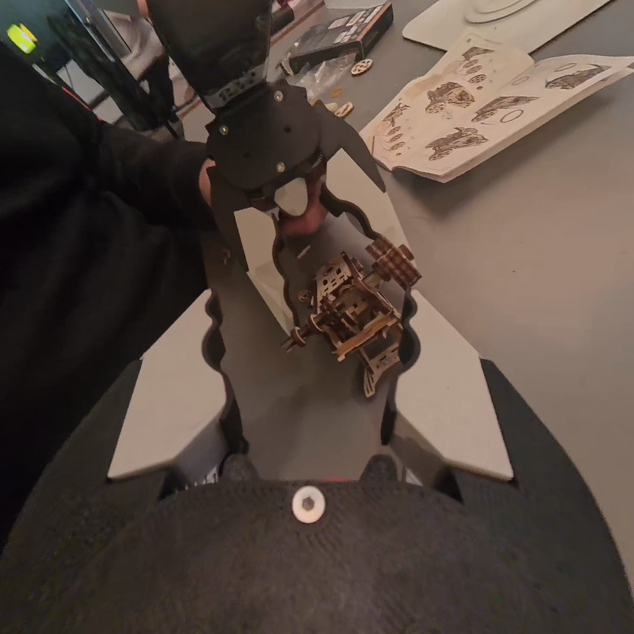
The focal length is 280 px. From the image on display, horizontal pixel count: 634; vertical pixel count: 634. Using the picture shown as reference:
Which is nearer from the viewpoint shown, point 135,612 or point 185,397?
point 135,612

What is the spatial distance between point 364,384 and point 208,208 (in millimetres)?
231

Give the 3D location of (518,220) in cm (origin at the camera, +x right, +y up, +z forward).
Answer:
(14.9, 7.2, 20.8)

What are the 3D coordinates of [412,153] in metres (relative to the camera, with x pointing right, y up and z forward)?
(0.093, 0.160, 0.270)

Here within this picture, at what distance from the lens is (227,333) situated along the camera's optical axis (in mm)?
278

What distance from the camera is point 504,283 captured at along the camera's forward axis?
19.2cm

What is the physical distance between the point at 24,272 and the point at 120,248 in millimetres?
70

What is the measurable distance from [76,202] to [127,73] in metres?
2.04

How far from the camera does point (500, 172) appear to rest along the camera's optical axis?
0.23 meters

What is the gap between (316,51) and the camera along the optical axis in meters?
0.45

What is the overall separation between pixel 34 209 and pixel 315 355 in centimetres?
23.0

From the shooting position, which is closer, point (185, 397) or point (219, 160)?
point (185, 397)

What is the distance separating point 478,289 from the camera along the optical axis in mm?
197

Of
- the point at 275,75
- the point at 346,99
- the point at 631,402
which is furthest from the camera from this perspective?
the point at 275,75

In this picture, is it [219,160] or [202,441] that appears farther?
[219,160]

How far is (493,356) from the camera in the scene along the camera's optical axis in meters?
0.17

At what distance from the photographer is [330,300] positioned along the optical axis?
0.583 feet

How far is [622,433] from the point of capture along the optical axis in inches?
5.44

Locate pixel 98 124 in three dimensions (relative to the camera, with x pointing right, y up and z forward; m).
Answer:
(-0.232, 0.204, 0.286)

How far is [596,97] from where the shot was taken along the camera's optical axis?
0.745 ft

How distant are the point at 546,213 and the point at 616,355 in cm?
10.7

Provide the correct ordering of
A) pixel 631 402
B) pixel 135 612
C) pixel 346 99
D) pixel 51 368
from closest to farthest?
pixel 135 612
pixel 631 402
pixel 51 368
pixel 346 99

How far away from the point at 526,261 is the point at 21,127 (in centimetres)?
37.2
